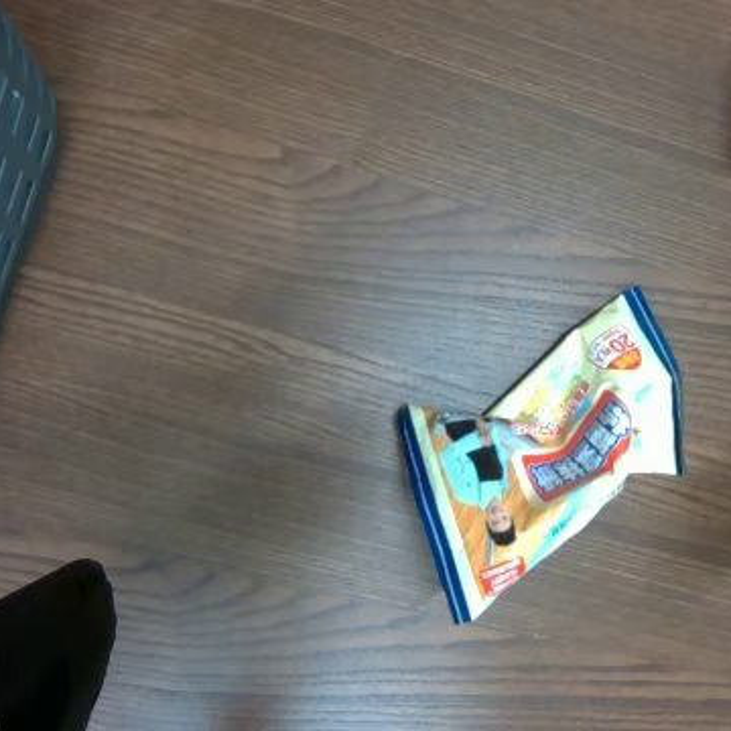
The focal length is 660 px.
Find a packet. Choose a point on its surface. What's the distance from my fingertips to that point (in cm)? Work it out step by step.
Where the fingertips would meet: pixel (443, 601), depth ≈ 9.5 cm
Packet: pixel (520, 468), depth ≈ 41.6 cm
Ahead = object depth - fingertip depth = 41.6 - 9.5 = 32.1 cm
Right of the fingertips ≈ 4.6 cm
Down from the fingertips ≈ 2.9 cm
Distance = √(ahead² + right² + down²) = √(32.1² + 4.6² + 2.9²) = 32.6 cm
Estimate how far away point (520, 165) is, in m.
0.473
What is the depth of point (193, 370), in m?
0.431
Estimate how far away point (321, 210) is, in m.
0.448
